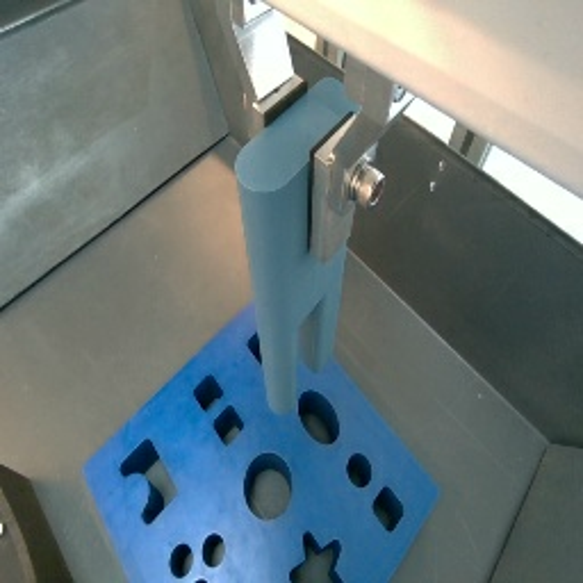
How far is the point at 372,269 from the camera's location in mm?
473

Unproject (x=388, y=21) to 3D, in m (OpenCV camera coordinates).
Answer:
(0.020, -0.040, 0.069)

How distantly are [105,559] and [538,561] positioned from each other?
38.3 centimetres

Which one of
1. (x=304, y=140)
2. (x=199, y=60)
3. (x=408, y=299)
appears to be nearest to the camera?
(x=304, y=140)

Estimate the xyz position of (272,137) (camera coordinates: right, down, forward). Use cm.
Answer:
(-0.5, -4.1, 12.5)

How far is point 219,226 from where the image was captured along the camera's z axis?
19.76 inches

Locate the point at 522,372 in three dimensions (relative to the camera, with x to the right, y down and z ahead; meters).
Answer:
(0.253, 0.065, 0.375)

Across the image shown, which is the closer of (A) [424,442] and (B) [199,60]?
(A) [424,442]

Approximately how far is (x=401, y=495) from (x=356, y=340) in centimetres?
15.0

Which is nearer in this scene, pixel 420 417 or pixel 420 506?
pixel 420 506

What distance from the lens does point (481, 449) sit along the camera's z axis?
1.237 ft

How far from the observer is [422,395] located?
0.402 m

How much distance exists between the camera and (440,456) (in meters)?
0.374

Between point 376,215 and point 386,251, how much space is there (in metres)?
0.037

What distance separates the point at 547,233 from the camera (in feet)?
1.045

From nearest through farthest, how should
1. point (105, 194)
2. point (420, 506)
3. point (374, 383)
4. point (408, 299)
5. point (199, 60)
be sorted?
point (420, 506), point (374, 383), point (408, 299), point (105, 194), point (199, 60)

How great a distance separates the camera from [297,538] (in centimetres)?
29.5

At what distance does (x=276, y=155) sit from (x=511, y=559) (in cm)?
36.1

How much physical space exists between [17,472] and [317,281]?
1.148ft

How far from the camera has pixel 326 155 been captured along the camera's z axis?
0.114 metres

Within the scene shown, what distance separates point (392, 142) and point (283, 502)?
1.010ft

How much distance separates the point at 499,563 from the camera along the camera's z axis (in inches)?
12.86

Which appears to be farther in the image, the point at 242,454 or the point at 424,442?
the point at 424,442
